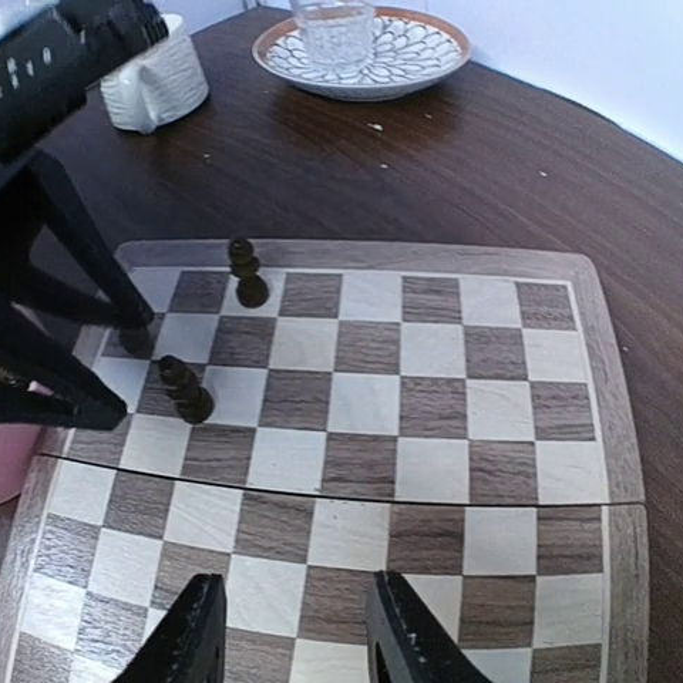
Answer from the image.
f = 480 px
- How much do I need to move up or down, in my own frame, to center the gripper on the white mug? A rough figure will do.
- Up: 6 inches
- how much further does the gripper need to advance to be level with the white mug
A rough figure will do.
- 15 inches
- Can you tell me the distance from the gripper's fingers to the checked wooden board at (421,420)? A rough figure will do.
- 5 inches
- Ignoring left-right and up-down, how far ahead of the fingers along the gripper's pointing direction is the glossy pink eared bowl at (2,447)? A rough figure will do.
- 4 inches
- Please say if the glossy pink eared bowl at (2,447) is on the left or right of the tool.
- Left
